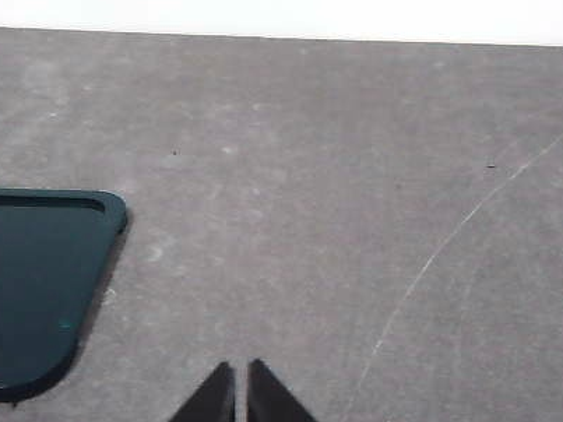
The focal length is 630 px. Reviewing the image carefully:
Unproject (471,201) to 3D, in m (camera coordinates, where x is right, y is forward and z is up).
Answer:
(0.122, 0.418, 0.006)

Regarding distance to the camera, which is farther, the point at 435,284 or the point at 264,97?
the point at 264,97

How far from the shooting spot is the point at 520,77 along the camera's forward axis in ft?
2.039

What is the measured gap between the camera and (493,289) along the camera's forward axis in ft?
1.116

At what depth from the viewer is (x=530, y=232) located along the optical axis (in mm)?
390

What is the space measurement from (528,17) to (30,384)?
62.1 centimetres

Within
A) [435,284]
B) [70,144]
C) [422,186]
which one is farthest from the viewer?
[70,144]

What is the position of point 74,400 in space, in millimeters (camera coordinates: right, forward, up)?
(-87, 259, -80)

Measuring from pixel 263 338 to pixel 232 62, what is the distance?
0.396 m

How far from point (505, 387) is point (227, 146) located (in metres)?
0.266

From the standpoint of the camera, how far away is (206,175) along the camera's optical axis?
431 millimetres

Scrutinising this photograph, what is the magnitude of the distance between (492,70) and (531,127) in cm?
13.3

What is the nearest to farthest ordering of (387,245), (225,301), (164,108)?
(225,301) < (387,245) < (164,108)

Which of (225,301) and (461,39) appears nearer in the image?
(225,301)

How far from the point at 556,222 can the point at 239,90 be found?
28.8cm

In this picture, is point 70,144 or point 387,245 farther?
point 70,144

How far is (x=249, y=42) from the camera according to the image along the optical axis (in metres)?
0.686

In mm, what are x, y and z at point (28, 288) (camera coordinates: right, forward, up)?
(-129, 313, -40)

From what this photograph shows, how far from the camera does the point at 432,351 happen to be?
0.298 meters

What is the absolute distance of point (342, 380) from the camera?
0.278 meters

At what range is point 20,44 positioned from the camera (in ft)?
2.133

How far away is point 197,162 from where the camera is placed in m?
0.447

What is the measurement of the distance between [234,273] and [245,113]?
0.216m
